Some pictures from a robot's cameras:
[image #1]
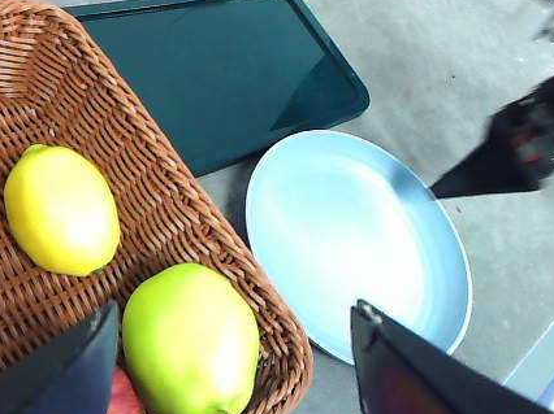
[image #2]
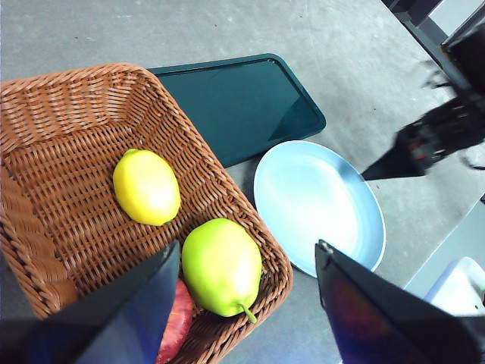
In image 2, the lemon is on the left.
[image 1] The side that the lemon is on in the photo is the left.
